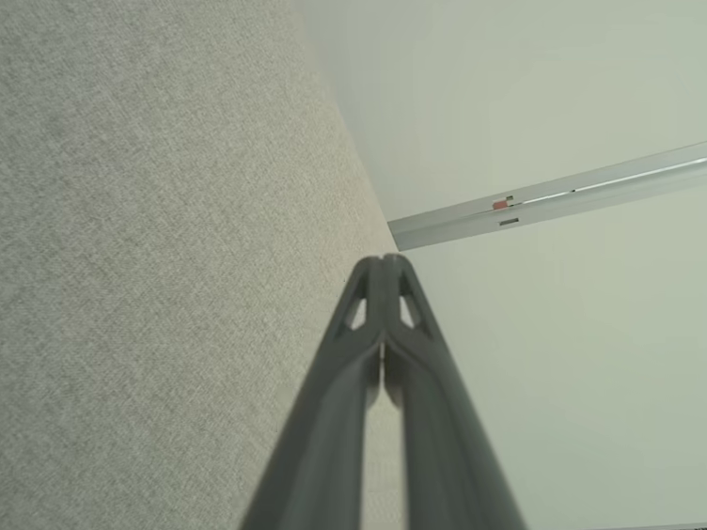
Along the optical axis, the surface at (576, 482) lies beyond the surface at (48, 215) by 96.9 centimetres.
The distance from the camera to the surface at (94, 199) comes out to 17.1 centimetres.
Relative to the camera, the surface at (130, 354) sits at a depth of 17.6 centimetres.
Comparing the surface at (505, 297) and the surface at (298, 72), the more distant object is the surface at (505, 297).
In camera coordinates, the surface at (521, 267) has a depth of 84.5 centimetres.
